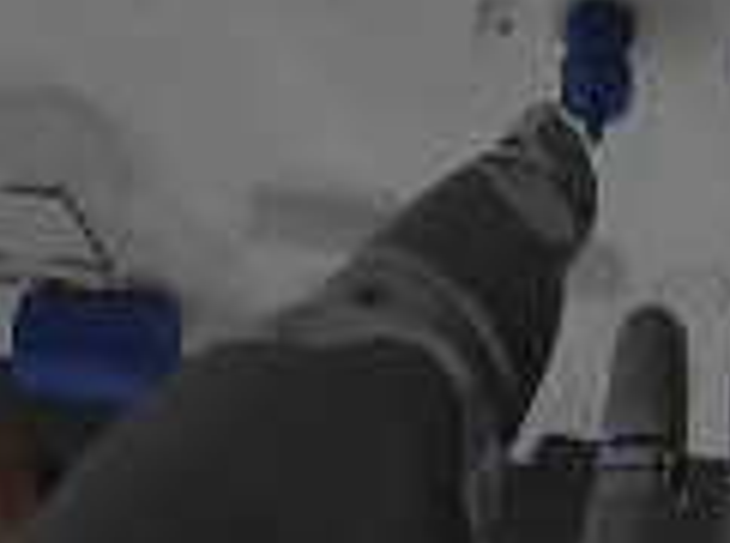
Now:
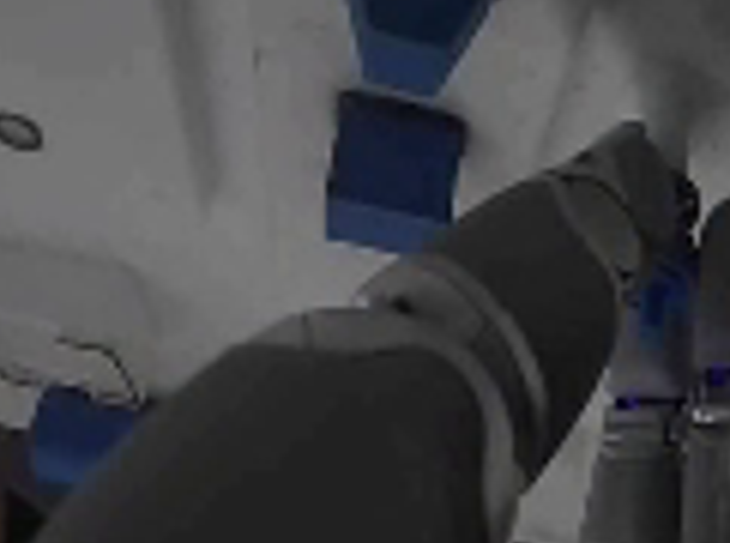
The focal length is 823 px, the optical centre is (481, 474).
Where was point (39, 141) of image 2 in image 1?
out of view
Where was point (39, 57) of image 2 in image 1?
out of view
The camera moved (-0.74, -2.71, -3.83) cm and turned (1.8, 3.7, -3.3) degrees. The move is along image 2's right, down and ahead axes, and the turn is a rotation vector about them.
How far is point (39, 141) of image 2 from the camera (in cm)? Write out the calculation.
Same point in image 1: out of view, so can't triangulate
Depth ≈ 15.1 cm
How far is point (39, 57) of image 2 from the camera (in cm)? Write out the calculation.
Same point in image 1: out of view, so can't triangulate
Depth ≈ 12.8 cm
